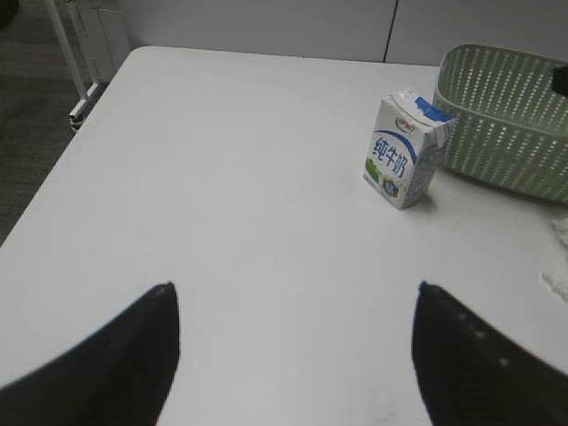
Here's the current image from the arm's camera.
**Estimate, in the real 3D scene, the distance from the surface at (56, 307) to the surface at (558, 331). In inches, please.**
17.0 in

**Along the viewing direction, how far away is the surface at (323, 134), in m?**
0.566 m

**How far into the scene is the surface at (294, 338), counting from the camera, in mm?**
376 mm

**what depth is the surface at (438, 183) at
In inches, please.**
20.1 in

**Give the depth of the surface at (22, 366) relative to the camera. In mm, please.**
354 mm

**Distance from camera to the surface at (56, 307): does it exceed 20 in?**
No

